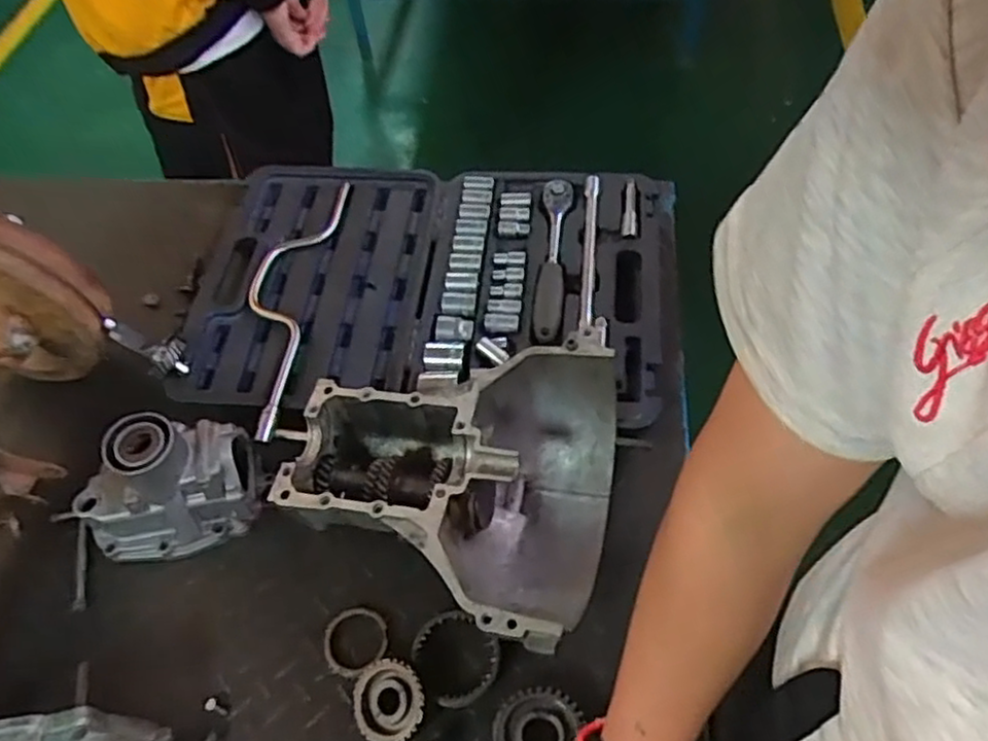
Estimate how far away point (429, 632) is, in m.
0.66
